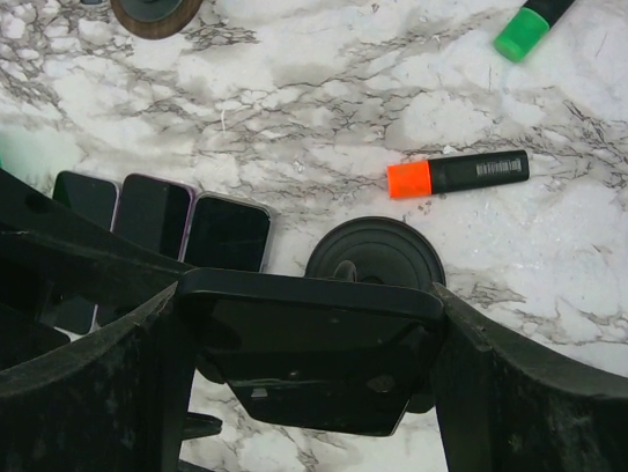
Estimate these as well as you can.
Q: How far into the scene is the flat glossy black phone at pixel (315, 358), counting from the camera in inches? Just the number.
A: 5.3
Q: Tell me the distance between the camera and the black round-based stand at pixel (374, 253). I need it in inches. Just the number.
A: 14.0
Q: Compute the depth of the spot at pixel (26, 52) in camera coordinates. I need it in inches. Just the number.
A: 17.8
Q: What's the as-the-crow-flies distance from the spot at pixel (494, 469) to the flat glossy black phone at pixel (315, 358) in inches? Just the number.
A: 2.5
